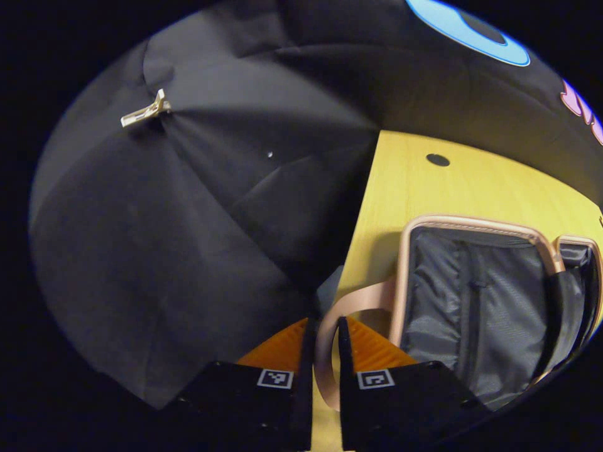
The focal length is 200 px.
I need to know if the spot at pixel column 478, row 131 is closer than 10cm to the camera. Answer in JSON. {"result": false}
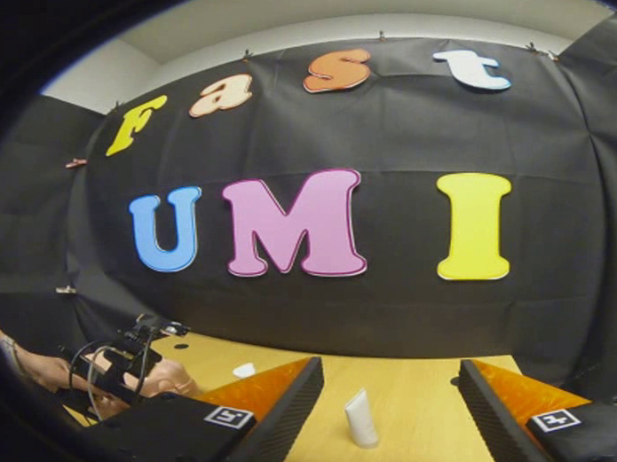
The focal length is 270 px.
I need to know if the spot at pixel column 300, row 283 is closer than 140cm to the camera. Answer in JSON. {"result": true}
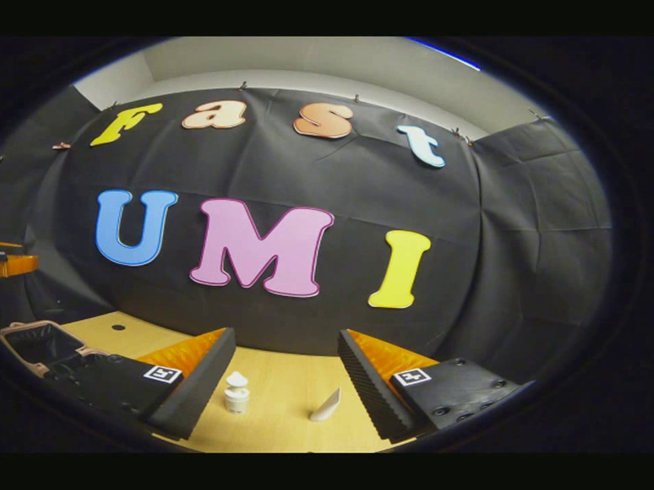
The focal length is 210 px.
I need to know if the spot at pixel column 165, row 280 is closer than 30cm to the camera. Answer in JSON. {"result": false}
